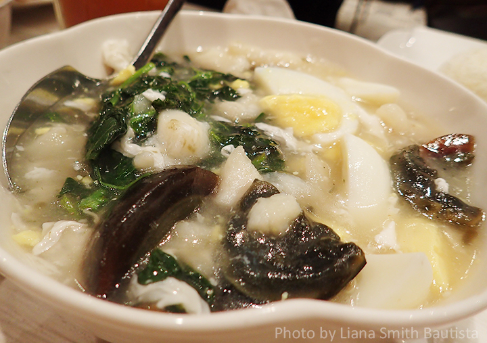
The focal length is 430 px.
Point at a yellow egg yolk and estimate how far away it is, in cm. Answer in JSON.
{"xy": [303, 113], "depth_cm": 14.7}
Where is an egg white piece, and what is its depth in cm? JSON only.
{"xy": [317, 87], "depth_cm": 16.0}
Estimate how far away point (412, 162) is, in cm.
12.8
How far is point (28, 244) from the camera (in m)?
0.10
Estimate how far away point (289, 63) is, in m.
0.18
